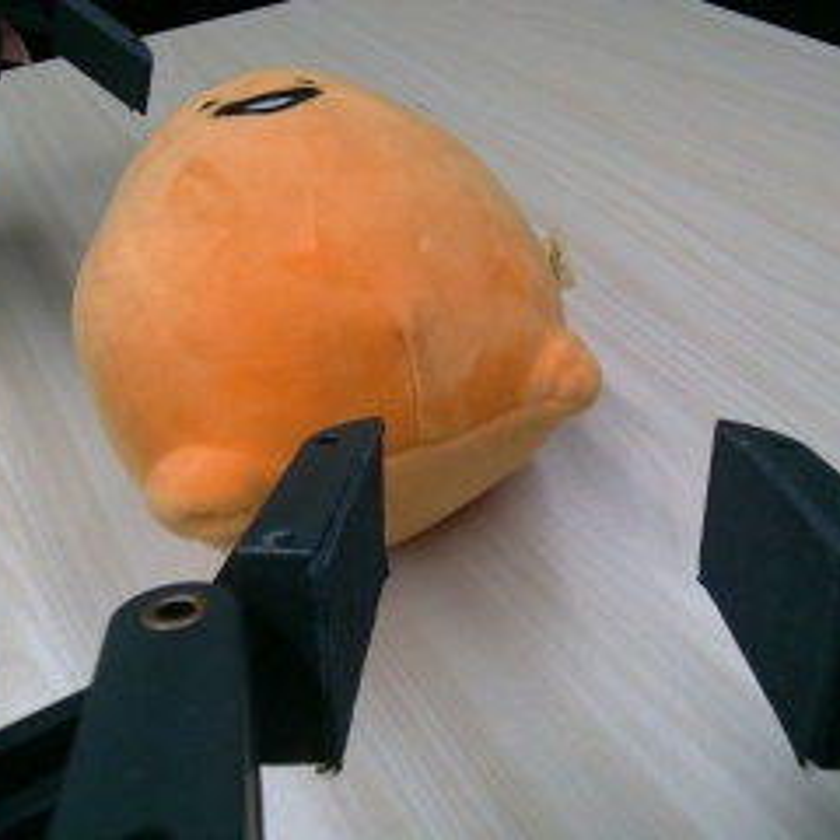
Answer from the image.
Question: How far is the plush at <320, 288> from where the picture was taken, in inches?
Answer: Approximately 6.4 in

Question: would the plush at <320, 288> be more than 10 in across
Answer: No

